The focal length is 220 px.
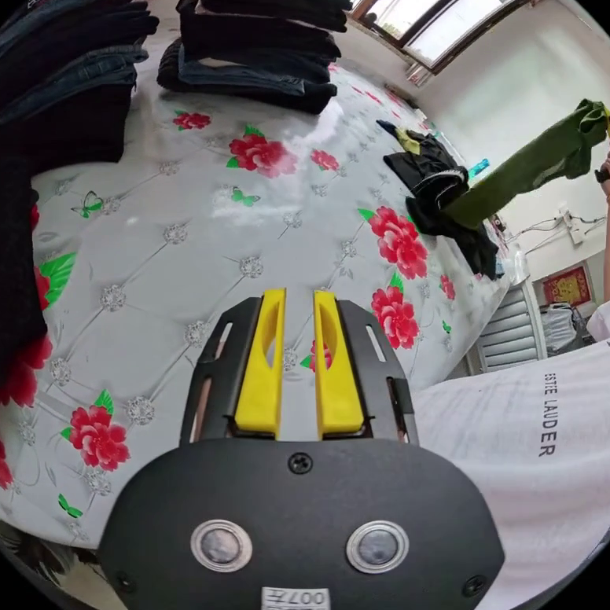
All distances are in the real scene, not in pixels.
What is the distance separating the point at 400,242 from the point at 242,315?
480 mm

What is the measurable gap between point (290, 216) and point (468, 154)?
82.65 inches

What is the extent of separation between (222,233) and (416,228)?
19.81 inches

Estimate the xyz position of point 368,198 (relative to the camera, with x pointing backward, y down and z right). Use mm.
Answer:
(-480, -253, 152)

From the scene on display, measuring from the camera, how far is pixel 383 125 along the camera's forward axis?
73.5 cm

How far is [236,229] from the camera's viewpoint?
0.30 m

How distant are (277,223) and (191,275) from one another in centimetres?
16.1

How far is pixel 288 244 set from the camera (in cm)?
33.9

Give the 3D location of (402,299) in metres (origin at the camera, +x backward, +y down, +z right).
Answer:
(-0.423, -0.009, 0.198)

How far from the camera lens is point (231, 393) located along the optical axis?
69mm

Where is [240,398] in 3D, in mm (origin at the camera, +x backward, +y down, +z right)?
(-69, 31, -21)

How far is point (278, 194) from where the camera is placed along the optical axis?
361mm

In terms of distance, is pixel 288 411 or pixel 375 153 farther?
pixel 375 153

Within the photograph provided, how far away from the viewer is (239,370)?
3.02 inches

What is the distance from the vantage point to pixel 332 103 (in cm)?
61.2

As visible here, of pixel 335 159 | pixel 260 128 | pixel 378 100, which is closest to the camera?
pixel 260 128

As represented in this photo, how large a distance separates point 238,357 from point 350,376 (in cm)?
4.3

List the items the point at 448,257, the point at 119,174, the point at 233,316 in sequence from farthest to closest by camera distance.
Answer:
the point at 448,257 → the point at 119,174 → the point at 233,316

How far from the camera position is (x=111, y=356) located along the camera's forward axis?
0.19 metres

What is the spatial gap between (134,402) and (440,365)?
0.54 m

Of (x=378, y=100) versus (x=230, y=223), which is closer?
(x=230, y=223)

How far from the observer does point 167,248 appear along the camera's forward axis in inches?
9.92

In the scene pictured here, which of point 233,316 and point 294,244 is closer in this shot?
point 233,316
